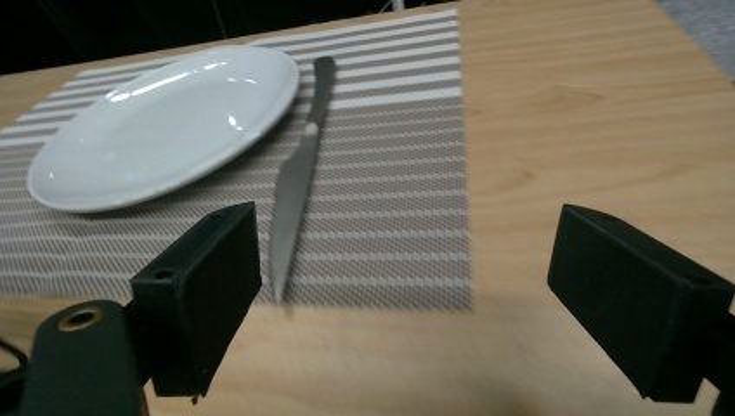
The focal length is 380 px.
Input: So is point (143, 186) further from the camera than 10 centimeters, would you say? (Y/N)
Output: Y
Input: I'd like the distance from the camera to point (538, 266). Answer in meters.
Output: It's about 0.150 meters away.
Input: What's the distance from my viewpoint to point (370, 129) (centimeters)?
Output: That's 23.9 centimeters.
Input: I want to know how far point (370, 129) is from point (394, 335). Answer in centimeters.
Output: Approximately 13.8 centimeters.
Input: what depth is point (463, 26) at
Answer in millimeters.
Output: I'd estimate 313 millimeters.
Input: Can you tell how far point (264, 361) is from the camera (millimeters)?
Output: Maybe 146 millimeters.
